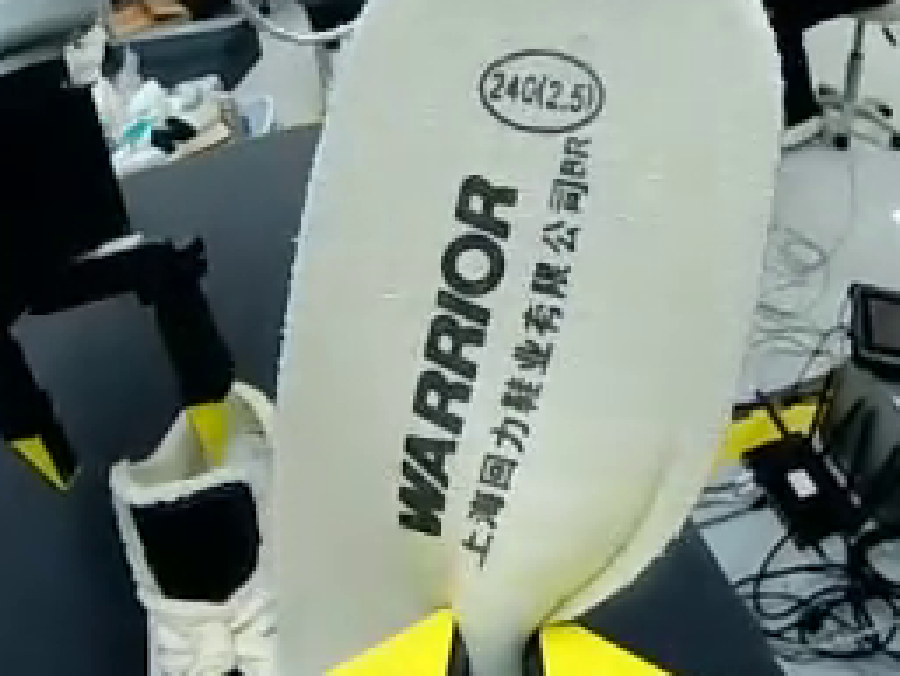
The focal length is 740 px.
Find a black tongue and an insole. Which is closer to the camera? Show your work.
Black tongue: at (201, 541), depth ≈ 29.3 cm
Insole: at (551, 138), depth ≈ 9.3 cm
Compare the depths: 9.3 < 29.3
Answer: insole
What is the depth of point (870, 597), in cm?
98.7
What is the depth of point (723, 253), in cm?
9.6
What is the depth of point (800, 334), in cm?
160.1
